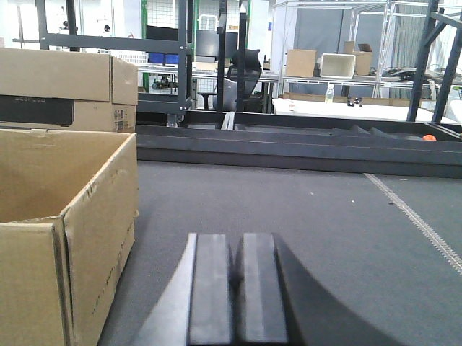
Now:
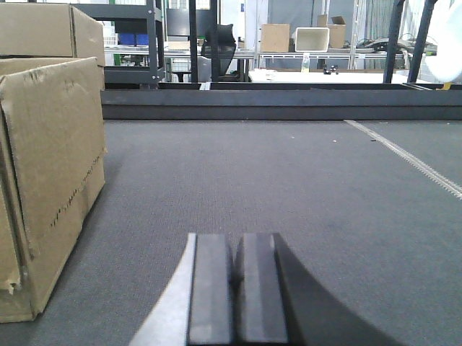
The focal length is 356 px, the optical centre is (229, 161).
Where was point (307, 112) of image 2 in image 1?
[328, 163]
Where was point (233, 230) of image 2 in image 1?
hidden
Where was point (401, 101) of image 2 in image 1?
[421, 159]
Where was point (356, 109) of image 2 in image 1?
[376, 164]
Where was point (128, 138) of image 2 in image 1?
[155, 184]
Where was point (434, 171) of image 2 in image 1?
[448, 247]
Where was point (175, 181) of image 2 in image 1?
hidden
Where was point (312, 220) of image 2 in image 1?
hidden
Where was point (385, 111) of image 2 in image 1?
[404, 167]
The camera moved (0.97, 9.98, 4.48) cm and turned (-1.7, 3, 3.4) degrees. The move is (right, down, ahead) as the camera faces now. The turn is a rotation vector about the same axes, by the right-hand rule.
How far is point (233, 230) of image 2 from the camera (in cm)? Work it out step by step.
Same point in image 1: hidden, so can't triangulate
Depth ≈ 45.3 cm
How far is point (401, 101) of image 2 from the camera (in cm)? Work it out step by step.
Same point in image 1: (421, 159)
Lens distortion: small
Corrected for the turn = (421, 159) rotated by (1.7, -3, -3.4) degrees = (397, 138)
Parallax in y = 138 − 101 = 37 px
Pixels from centre = 138 − 161 = -23 px
Depth = (focal length × move down − pixels from centre × move ahead) / parallax = (356 × 9.98 − (-23) × 4.48) / 37 = (3552.88 − (-103.04)) / 37 = 3655.92 / 37 = 98.8 cm
